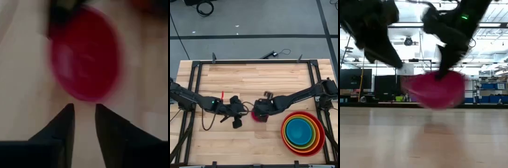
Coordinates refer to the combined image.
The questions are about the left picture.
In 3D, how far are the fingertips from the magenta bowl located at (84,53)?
about 8.7 cm
